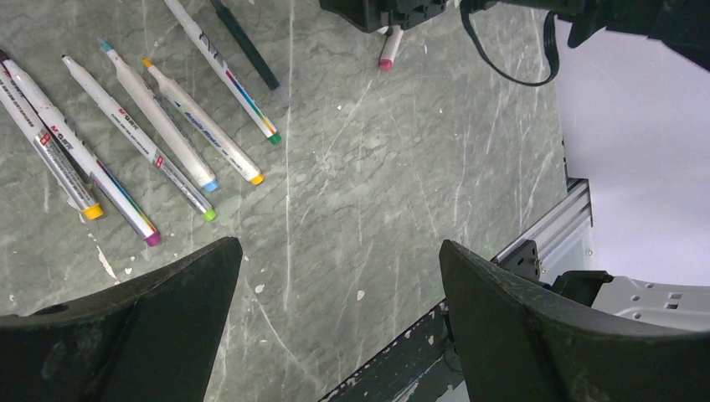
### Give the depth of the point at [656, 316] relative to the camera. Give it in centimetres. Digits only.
30.1

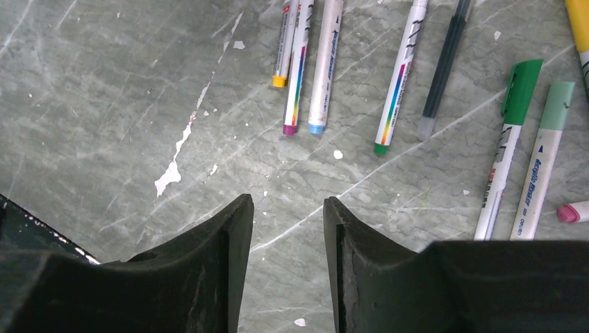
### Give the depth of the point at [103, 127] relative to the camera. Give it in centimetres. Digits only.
26.8

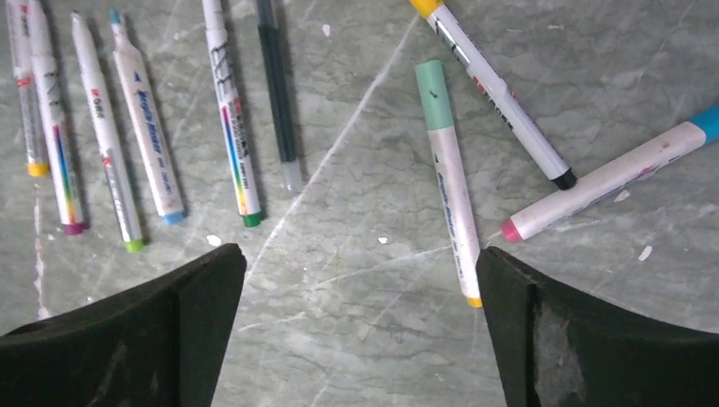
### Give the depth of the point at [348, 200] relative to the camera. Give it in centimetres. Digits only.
21.8

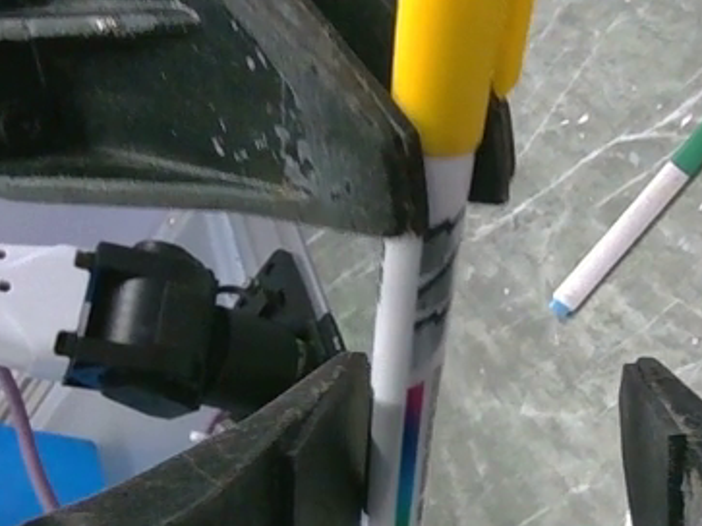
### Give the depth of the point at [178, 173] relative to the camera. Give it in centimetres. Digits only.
12.2

